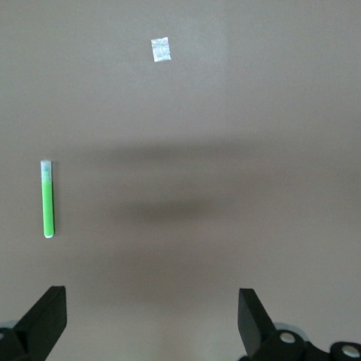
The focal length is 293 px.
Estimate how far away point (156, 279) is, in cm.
51.8
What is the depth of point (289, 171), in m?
0.456
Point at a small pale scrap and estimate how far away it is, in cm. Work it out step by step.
Position in the image: (162, 50)
Endpoints: (159, 38), (162, 60)
Apparent size = √((162 - 159)² + (60 - 38)²) = 22 px
Actual size ≈ 3.0 cm
Distance = focal length · actual size / apparent size = 293 · 3.0 / 22 = 40.0 cm
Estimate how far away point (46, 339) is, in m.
0.127
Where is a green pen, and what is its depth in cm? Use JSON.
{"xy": [48, 205], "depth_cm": 47.2}
